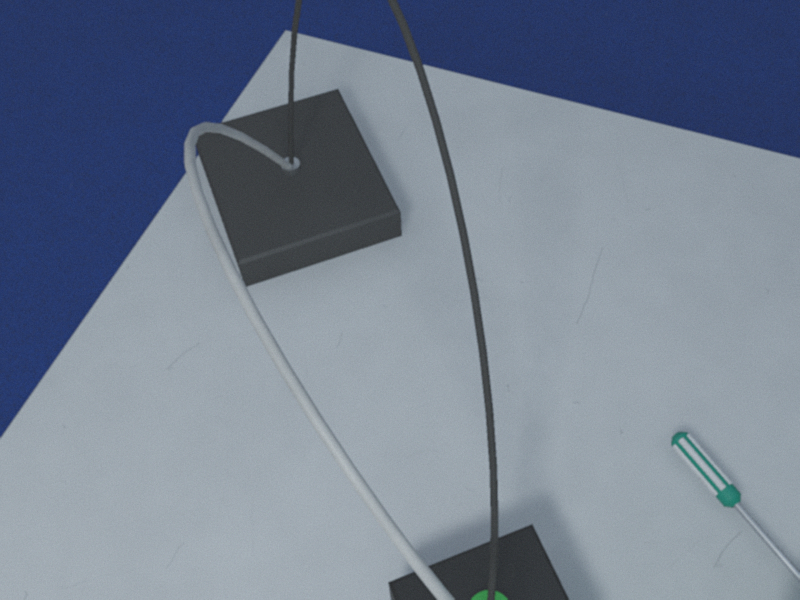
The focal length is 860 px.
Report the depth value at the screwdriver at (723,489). 48.1 centimeters
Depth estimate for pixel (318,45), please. 71.2 centimeters
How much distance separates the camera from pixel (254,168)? 60.0 centimeters
